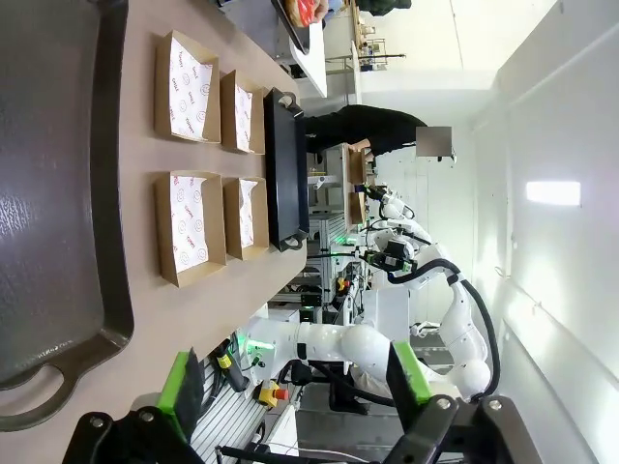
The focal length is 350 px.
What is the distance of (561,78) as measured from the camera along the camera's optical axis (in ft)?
6.957

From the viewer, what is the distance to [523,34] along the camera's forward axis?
2.871 meters

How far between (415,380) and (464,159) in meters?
4.718

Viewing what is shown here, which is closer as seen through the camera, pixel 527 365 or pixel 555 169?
pixel 555 169

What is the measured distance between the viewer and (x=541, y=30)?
7.382ft

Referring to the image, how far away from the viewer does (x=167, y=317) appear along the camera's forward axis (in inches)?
17.12

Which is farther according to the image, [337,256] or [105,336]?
[337,256]

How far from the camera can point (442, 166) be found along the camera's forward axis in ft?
13.930

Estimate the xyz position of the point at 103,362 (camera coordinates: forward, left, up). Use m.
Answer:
(0.285, 0.193, -0.120)

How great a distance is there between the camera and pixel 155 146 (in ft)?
1.354

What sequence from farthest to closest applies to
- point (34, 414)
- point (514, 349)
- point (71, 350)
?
point (514, 349)
point (71, 350)
point (34, 414)

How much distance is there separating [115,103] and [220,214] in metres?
0.258

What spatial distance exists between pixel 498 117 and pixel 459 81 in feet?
2.061

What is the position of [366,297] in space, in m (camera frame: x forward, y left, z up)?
(2.845, -0.517, -0.484)

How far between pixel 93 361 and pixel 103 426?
25.2 centimetres

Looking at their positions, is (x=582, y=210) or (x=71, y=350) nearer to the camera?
(x=71, y=350)

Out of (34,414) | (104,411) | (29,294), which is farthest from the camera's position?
(104,411)

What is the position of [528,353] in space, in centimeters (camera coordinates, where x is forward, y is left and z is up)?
(284.4, -222.3, -113.3)

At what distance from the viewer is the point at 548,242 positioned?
262.3 centimetres

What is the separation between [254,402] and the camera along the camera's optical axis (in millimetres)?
1047

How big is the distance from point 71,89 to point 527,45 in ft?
12.499

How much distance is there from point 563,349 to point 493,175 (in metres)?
2.353

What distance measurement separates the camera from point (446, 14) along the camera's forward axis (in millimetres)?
3221
